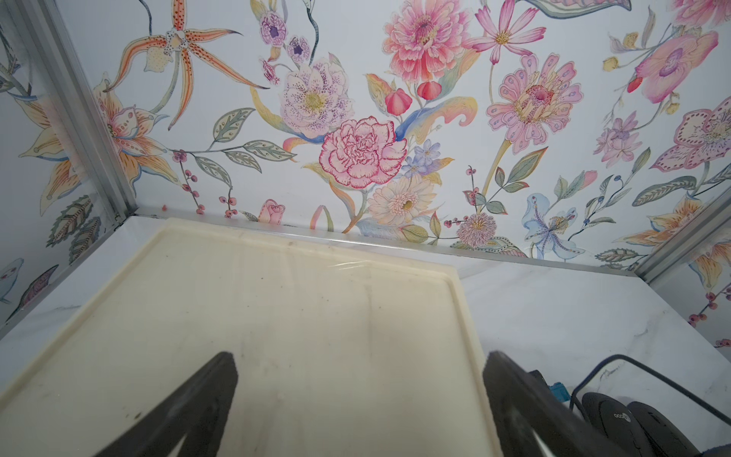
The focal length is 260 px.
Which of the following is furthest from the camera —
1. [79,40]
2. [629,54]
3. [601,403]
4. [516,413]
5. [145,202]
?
[145,202]

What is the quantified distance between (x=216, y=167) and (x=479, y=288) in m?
0.534

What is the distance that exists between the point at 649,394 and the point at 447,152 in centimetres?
46.4

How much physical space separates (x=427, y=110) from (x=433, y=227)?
23.6 centimetres

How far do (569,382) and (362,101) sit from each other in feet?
1.673

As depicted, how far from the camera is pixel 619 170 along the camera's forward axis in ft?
1.664

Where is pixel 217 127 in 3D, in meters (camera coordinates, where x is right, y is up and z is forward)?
(-0.246, 0.151, 0.434)

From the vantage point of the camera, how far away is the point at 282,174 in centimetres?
48.6

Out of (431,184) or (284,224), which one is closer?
(431,184)

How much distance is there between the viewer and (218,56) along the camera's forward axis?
1.235 feet

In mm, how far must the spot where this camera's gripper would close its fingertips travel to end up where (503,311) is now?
445

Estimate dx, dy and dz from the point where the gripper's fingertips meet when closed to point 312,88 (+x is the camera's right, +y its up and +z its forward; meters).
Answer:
(-0.079, 0.250, 0.311)

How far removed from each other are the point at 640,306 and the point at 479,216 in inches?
14.48

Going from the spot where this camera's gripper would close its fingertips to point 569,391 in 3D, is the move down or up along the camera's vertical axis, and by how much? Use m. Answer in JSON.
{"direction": "down", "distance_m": 0.175}

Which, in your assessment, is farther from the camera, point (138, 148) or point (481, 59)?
point (138, 148)

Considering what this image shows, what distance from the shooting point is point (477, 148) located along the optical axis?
1.560 ft

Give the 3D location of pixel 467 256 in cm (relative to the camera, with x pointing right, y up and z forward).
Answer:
(23.3, -6.9, 56.8)

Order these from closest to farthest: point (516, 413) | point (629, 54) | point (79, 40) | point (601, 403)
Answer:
point (516, 413)
point (601, 403)
point (79, 40)
point (629, 54)

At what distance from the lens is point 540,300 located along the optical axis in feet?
1.602

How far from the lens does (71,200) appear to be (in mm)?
415

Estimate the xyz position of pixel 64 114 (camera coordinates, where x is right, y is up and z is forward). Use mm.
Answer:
(-436, 149, 375)

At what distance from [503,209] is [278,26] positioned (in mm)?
520

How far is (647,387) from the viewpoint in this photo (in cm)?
39.2

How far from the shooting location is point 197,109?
1.366 ft

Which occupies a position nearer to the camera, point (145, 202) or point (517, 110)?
point (517, 110)

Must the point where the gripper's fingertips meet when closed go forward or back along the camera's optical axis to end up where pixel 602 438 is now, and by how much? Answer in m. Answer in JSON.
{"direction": "back", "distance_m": 0.036}

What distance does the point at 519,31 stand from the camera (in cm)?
37.4
